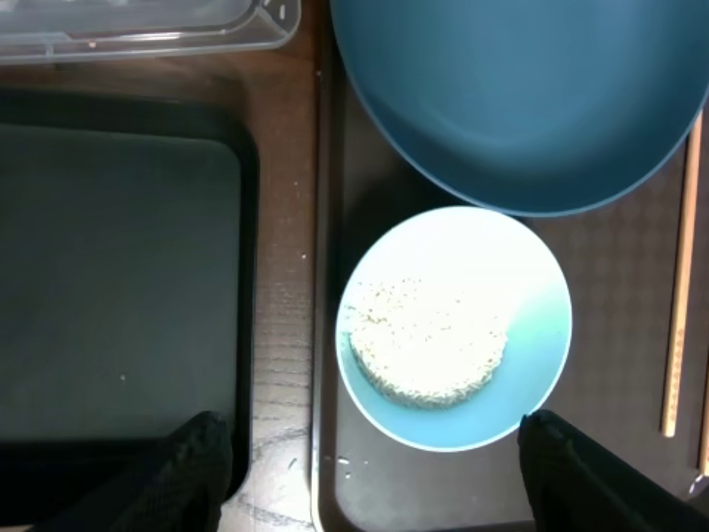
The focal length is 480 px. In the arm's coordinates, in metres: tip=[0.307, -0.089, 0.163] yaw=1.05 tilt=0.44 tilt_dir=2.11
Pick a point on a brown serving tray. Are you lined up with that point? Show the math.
Brown serving tray: at (389, 486)
Going straight down, the gripper lands at: (299, 305)
Gap right in the image ≈ 0.052 m
Gap up in the image ≈ -0.109 m
Image right, in the arm's axes = (cos(yaw), sin(yaw)) = (cos(1.05), sin(1.05)) = (0.498, 0.867)
Image up, in the arm's axes = (-sin(yaw), cos(yaw)) = (-0.867, 0.498)
Move = gap right × image right + gap up × image up = 0.052 × (0.498, 0.867) + (-0.109) × (-0.867, 0.498) = (0.120, -0.009) m
New position = tip + move = (0.307, -0.089) + (0.120, -0.009) = (0.427, -0.098) m
Distance to move = √(0.120² + (-0.009)²) = 0.120 m
Lined up (within 0.02 m)? 0.120 ≥ 0.02, so no
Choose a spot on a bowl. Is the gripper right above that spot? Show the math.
Bowl: at (461, 249)
Going straight down, the gripper lands at: (299, 305)
Gap right in the image ≈ 0.083 m
Gap up in the image ≈ 0.032 m
Image right, in the arm's axes = (cos(yaw), sin(yaw)) = (cos(1.05), sin(1.05)) = (0.498, 0.867)
Image up, in the arm's axes = (-sin(yaw), cos(yaw)) = (-0.867, 0.498)
Move = gap right × image right + gap up × image up = 0.083 × (0.498, 0.867) + 0.032 × (-0.867, 0.498) = (0.014, 0.088) m
New position = tip + move = (0.307, -0.089) + (0.014, 0.088) = (0.321, -0.001) m
Distance to move = √(0.014² + 0.088²) = 0.089 m
Lined up (within 0.02 m)? 0.089 ≥ 0.02, so no
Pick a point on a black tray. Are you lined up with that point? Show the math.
Black tray: at (77, 197)
Going straight down, the gripper lands at: (299, 305)
Gap right in the image ≈ -0.107 m
Gap up in the image ≈ 0.055 m
Image right, in the arm's axes = (cos(yaw), sin(yaw)) = (cos(1.05), sin(1.05)) = (0.498, 0.867)
Image up, in the arm's axes = (-sin(yaw), cos(yaw)) = (-0.867, 0.498)
Move = gap right × image right + gap up × image up = -0.107 × (0.498, 0.867) + 0.055 × (-0.867, 0.498) = (-0.101, -0.065) m
New position = tip + move = (0.307, -0.089) + (-0.101, -0.065) = (0.206, -0.154) m
Distance to move = √((-0.101)² + (-0.065)²) = 0.120 m
Lined up (within 0.02 m)? 0.120 ≥ 0.02, so no
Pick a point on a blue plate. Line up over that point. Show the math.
Blue plate: at (533, 96)
Going straight down, the gripper lands at: (299, 305)
Gap right in the image ≈ 0.132 m
Gap up in the image ≈ 0.117 m
Image right, in the arm's axes = (cos(yaw), sin(yaw)) = (cos(1.05), sin(1.05)) = (0.498, 0.867)
Image up, in the arm's axes = (-sin(yaw), cos(yaw)) = (-0.867, 0.498)
Move = gap right × image right + gap up × image up = 0.132 × (0.498, 0.867) + 0.117 × (-0.867, 0.498) = (-0.036, 0.173) m
New position = tip + move = (0.307, -0.089) + (-0.036, 0.173) = (0.271, 0.084) m
Distance to move = √((-0.036)² + 0.173²) = 0.177 m
Lined up already (within 0.02 m)? 0.177 ≥ 0.02, so no
